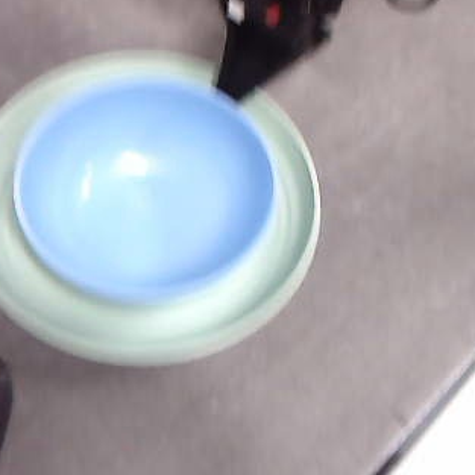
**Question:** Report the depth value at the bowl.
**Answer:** about 43 centimeters

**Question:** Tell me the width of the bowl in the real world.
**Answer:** about 15 centimeters

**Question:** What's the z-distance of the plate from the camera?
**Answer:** about 37 centimeters

